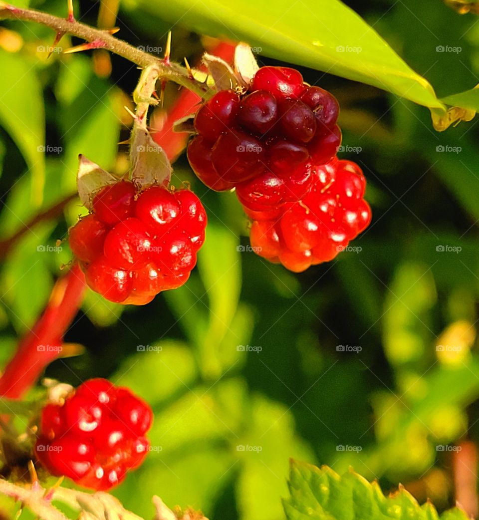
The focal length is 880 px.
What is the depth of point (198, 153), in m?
0.084
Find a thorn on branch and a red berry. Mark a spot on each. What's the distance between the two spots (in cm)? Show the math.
Thorn on branch: pixel (87, 47), depth ≈ 8.3 cm
Red berry: pixel (95, 435), depth ≈ 9.4 cm
Offset across the image ≈ 3.9 cm
Depth offset = 9.4 - 8.3 = 1.1 cm
Straight-line distance = sqrt(offset across the image^2 + depth offset^2) = sqrt(3.9^2 + 1.1^2) = 4.1 cm
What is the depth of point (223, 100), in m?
0.081
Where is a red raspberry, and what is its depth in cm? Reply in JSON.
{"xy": [265, 137], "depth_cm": 8.2}
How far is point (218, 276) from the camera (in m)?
0.114
